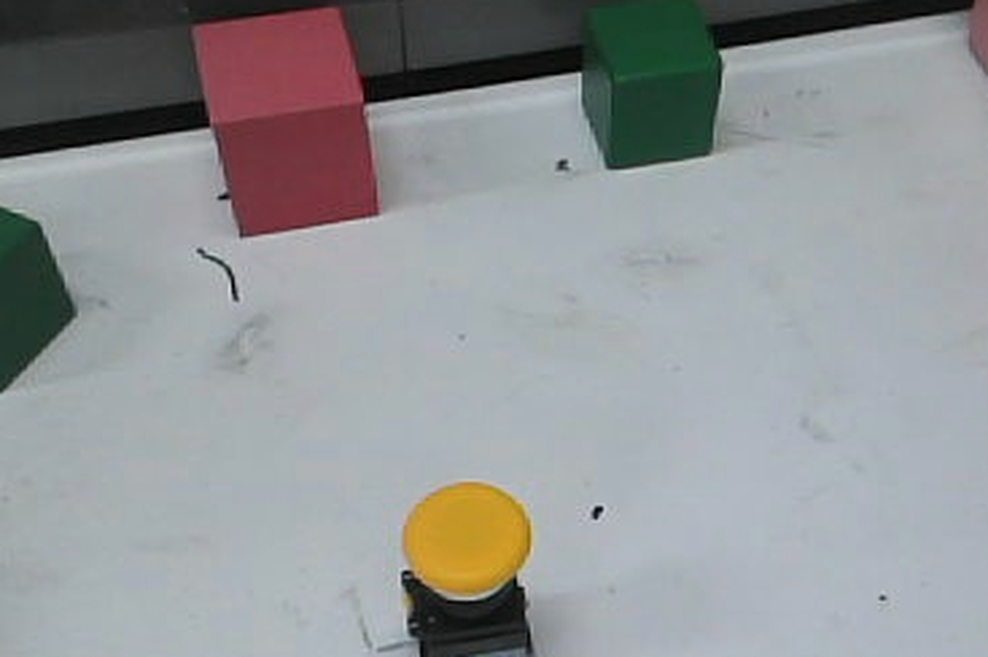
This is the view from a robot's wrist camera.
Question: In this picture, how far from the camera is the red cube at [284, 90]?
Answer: 51.1 cm.

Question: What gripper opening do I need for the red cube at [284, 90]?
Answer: 5.6 cm.

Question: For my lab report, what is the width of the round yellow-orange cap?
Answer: 3.6 cm.

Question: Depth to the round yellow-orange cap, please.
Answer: 38.3 cm.

